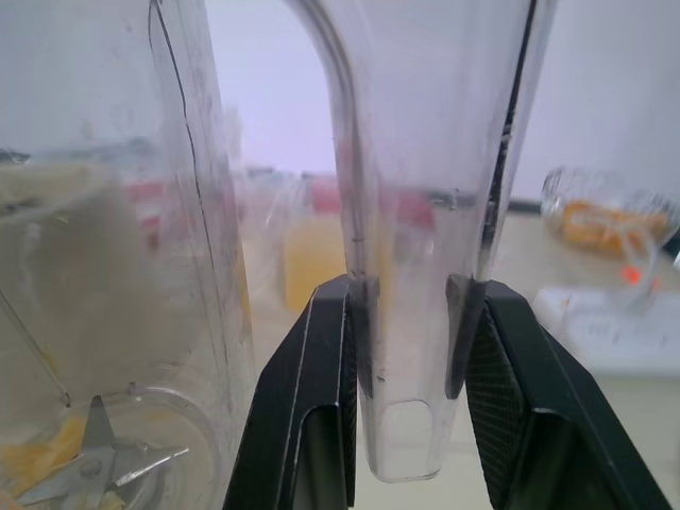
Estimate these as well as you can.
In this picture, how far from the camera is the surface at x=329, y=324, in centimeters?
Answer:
7.1
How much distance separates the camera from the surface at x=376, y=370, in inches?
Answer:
3.2
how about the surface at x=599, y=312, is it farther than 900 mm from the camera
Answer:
No
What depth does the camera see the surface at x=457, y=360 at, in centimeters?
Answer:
7.9
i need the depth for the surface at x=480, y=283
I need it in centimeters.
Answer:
6.8
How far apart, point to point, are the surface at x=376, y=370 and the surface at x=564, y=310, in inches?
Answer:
12.9
